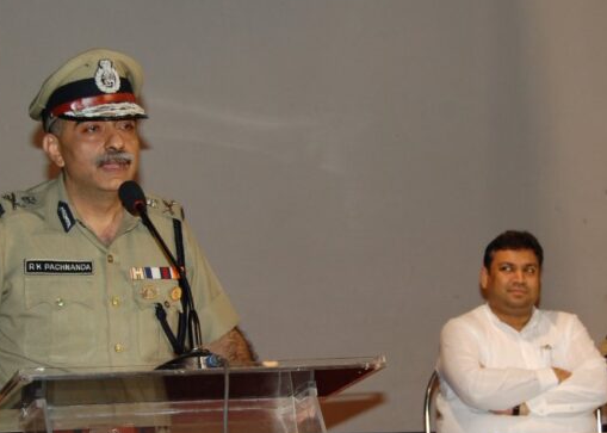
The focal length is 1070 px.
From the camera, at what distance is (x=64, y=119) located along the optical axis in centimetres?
286

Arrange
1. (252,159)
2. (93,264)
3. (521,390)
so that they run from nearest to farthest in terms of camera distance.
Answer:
(93,264) → (521,390) → (252,159)

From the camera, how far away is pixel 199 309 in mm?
2965

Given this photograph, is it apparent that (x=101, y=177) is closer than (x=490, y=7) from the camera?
Yes

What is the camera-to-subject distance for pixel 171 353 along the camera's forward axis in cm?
282

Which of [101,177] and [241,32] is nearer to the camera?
[101,177]

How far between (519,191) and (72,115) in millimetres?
4208

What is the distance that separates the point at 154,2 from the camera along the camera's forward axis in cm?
607

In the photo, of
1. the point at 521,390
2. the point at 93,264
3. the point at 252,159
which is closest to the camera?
the point at 93,264

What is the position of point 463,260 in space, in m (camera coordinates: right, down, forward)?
(0.97, 0.27, 6.43)

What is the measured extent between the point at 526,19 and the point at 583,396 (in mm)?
3072

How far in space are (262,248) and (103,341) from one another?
3.44 meters

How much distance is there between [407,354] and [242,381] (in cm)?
431

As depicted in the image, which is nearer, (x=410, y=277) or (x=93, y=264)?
(x=93, y=264)

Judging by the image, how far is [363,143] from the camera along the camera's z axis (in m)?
6.34

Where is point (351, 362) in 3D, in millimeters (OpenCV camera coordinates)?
(96, 291, 2127)

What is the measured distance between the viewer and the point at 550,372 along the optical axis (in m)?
4.24

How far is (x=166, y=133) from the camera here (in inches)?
239

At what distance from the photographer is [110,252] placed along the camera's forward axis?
2.84 meters

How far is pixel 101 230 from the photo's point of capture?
9.42 ft

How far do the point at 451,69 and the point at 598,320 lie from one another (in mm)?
1795

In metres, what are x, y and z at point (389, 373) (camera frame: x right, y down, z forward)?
(0.51, 0.94, 6.30)

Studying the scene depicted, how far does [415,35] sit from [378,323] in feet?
5.72
